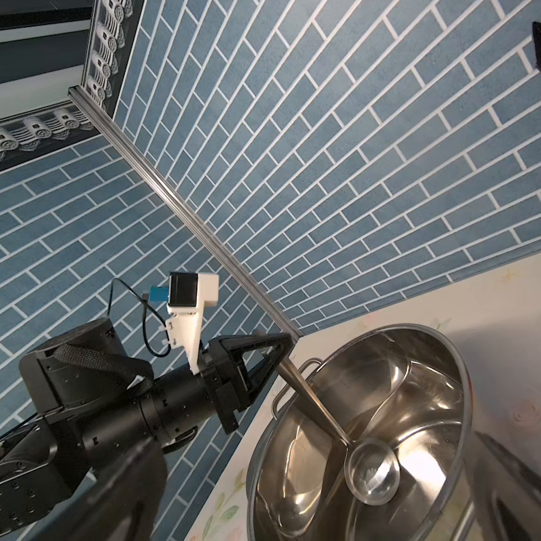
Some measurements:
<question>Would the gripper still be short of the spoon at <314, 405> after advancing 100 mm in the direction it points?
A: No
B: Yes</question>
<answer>B</answer>
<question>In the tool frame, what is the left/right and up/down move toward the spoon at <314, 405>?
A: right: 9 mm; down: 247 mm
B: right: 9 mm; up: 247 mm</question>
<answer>A</answer>
